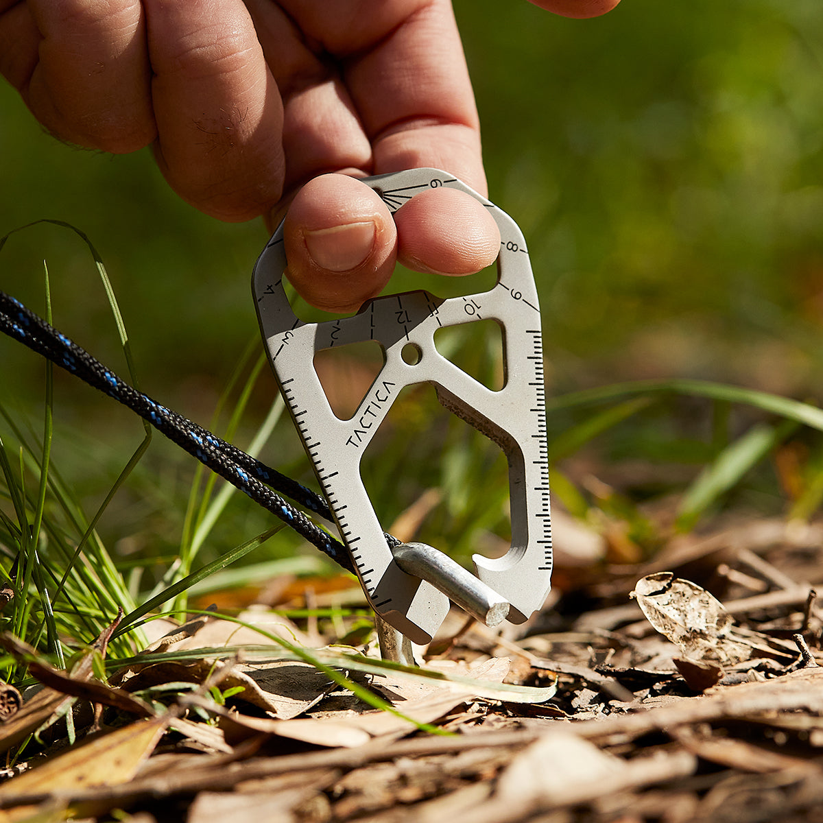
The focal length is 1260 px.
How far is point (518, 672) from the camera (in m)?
0.263
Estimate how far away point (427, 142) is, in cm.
28.7
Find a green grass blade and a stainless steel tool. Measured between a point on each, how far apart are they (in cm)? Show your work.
Green grass blade: pixel (196, 577), depth ≈ 23.6 cm
Stainless steel tool: pixel (456, 389), depth ≈ 25.4 cm
Gap in the image plane ≈ 6.1 cm
Depth gap = 25.4 − 23.6 = 1.8 cm
Total distance = √(gap in the image plane² + depth gap²) = √(6.1² + 1.8²) = 6.4 cm
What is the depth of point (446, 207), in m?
0.250
